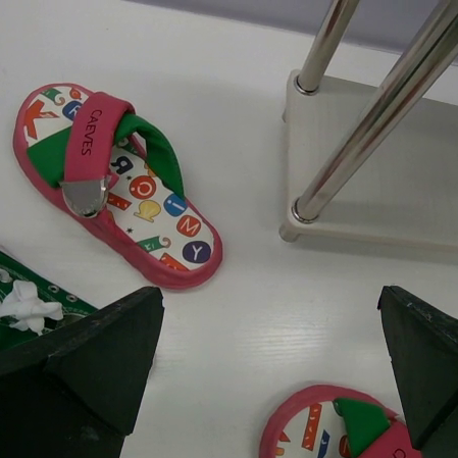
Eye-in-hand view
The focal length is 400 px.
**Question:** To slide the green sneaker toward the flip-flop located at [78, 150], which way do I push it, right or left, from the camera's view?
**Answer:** Right.

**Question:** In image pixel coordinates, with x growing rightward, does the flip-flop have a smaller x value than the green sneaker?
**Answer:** No.

